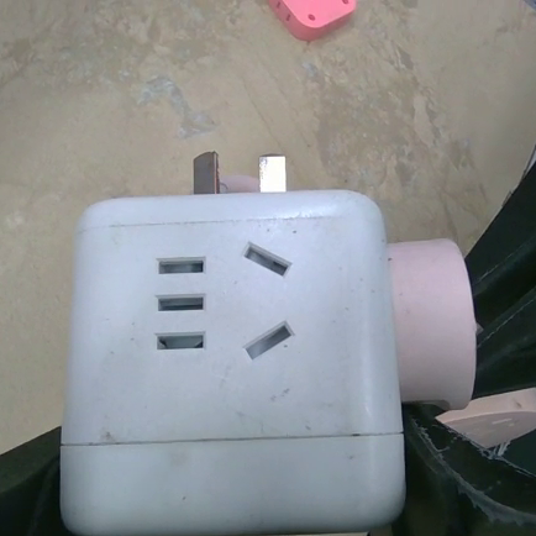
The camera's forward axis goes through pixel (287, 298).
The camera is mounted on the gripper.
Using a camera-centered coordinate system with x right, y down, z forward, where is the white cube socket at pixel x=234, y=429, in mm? -9, 22, 88
